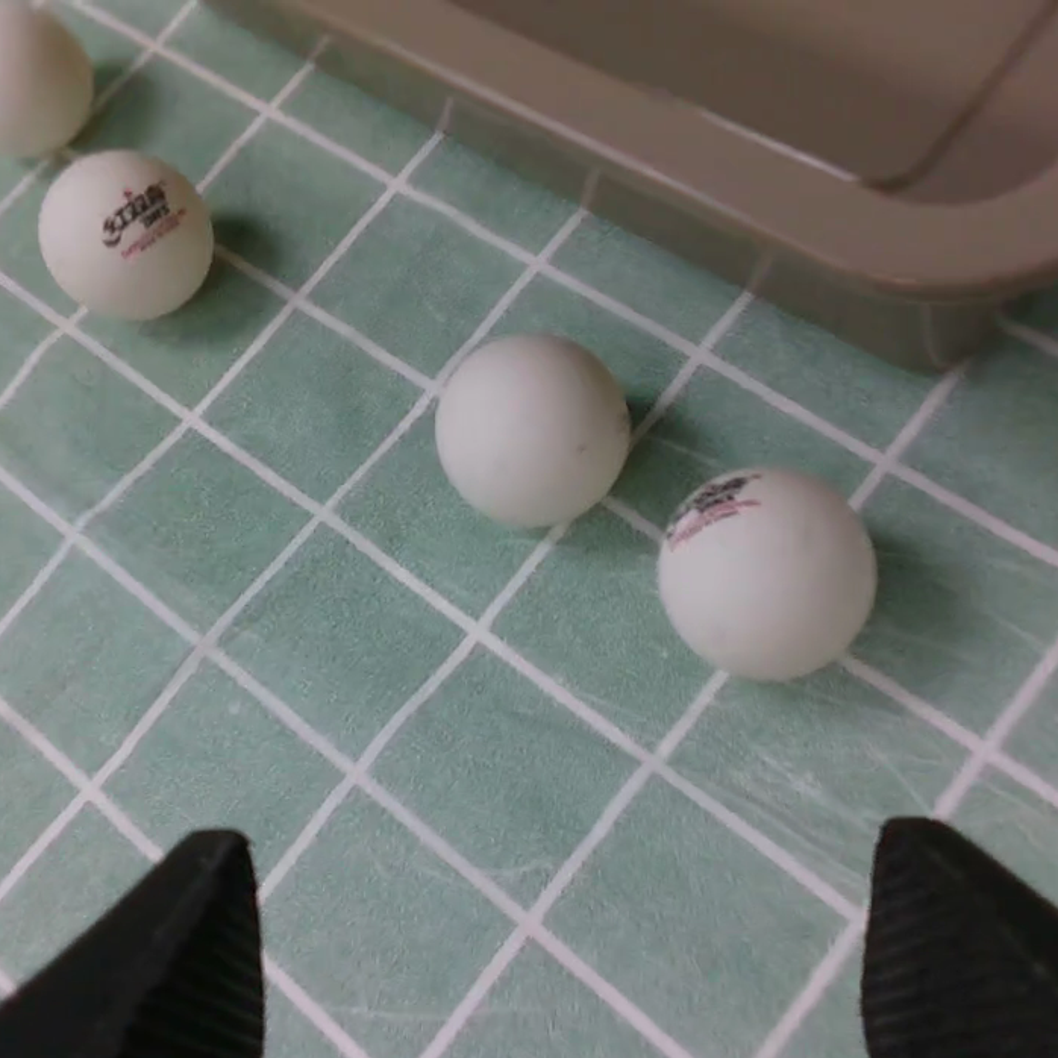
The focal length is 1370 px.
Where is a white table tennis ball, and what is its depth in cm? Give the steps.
Pixel: (763, 550)
Opposite edges: (658, 574), (875, 574)
Span in the image = 875 - 658 = 217 px
Real span ≈ 3.9 cm
Depth = focal length * real span / span in the image = 1370 * 3.9 / 217 = 24.6 cm
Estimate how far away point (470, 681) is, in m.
0.286
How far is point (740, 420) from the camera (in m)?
0.294
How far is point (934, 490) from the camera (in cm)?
27.7
